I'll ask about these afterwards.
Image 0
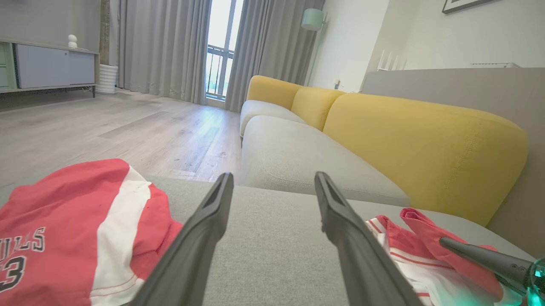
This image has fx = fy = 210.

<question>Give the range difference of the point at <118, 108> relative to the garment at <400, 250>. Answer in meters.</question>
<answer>1.83</answer>
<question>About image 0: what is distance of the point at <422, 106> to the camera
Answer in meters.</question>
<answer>0.86</answer>
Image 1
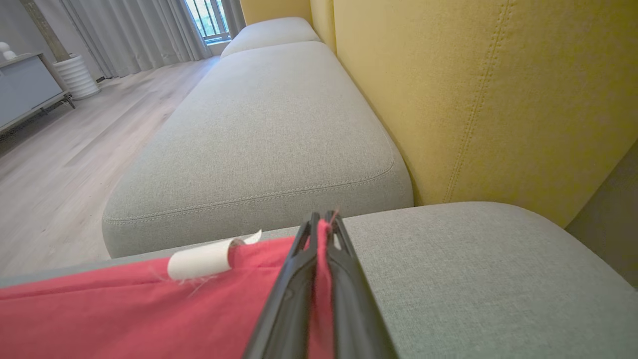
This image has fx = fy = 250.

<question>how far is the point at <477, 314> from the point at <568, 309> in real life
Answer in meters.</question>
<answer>0.08</answer>
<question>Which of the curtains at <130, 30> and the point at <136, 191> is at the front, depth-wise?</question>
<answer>point at <136, 191></answer>
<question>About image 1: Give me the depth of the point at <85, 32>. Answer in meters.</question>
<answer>2.61</answer>
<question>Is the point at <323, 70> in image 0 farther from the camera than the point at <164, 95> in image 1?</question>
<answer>Yep.</answer>
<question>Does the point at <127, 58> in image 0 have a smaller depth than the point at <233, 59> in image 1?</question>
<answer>Nope.</answer>
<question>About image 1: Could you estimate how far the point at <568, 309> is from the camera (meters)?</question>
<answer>0.18</answer>
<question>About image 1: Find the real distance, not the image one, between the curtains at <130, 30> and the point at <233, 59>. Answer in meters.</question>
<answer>2.80</answer>
